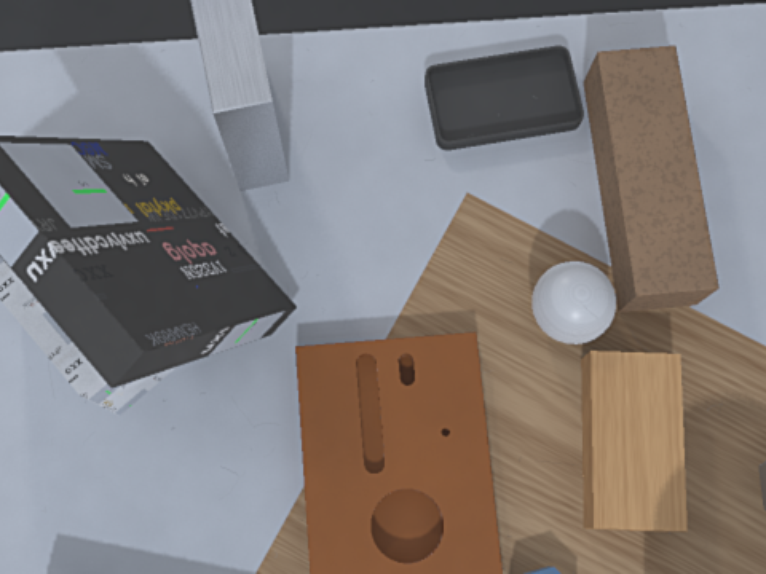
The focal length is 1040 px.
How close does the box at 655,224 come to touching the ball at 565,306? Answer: 0.7cm
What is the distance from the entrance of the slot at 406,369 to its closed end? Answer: 1.1cm
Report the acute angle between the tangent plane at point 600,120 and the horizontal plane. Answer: 89 degrees
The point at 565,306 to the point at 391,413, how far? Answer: 10.3cm
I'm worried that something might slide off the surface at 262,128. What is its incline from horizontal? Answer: 90 degrees
